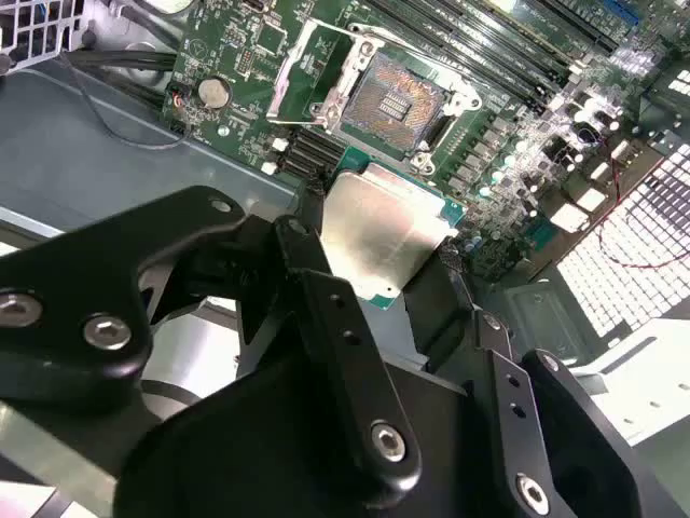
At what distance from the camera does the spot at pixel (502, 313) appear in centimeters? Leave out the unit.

31.4

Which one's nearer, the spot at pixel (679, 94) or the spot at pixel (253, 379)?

spot at pixel (253, 379)

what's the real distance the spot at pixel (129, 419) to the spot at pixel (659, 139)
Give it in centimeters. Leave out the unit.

33.4

